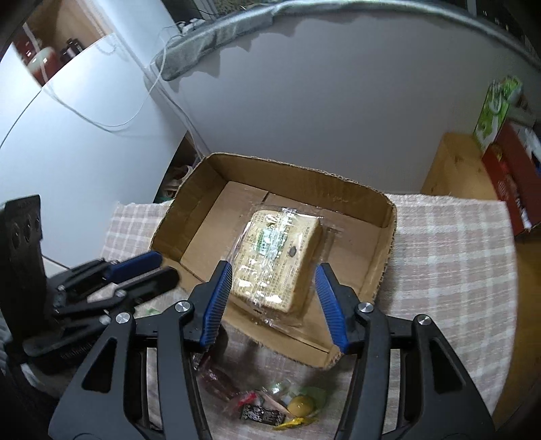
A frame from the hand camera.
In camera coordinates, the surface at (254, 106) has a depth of 0.615 m.
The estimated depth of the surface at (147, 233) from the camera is 0.349 m.
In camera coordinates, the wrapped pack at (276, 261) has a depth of 0.210 m.
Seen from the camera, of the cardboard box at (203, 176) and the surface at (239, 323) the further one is the cardboard box at (203, 176).
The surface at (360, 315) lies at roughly 0.072 m from the camera.
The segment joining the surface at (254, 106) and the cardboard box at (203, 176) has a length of 0.438 m.
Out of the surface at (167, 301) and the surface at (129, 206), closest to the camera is the surface at (167, 301).
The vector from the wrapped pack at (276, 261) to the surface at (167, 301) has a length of 0.194 m.
